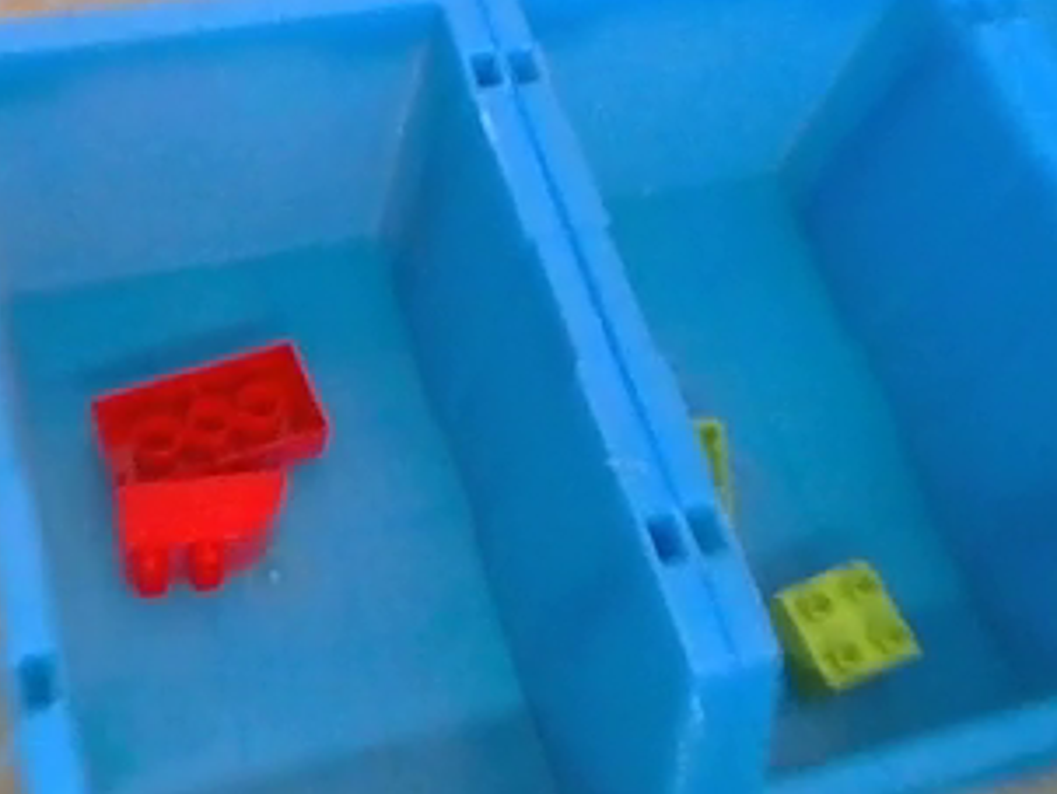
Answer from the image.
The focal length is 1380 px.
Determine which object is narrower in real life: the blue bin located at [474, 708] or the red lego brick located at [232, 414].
the red lego brick
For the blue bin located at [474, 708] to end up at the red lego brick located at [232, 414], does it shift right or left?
left
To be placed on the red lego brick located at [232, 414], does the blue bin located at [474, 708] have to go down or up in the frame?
up
